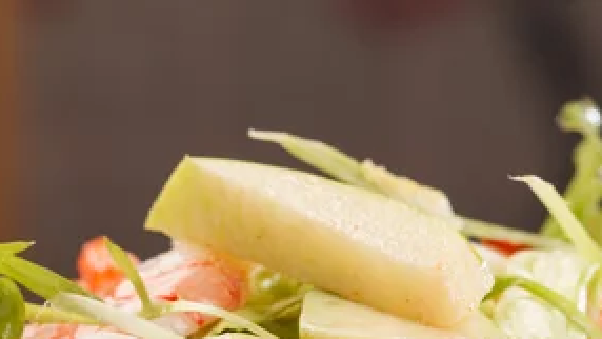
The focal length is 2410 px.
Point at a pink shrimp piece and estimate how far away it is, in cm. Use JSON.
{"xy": [161, 285], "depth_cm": 39.5}
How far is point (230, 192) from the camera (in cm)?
37.9
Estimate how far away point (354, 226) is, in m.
0.376
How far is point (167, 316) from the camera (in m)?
0.383
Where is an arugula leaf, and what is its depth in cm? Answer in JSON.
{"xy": [592, 182], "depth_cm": 47.3}
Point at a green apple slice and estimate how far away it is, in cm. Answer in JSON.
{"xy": [327, 238], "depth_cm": 37.5}
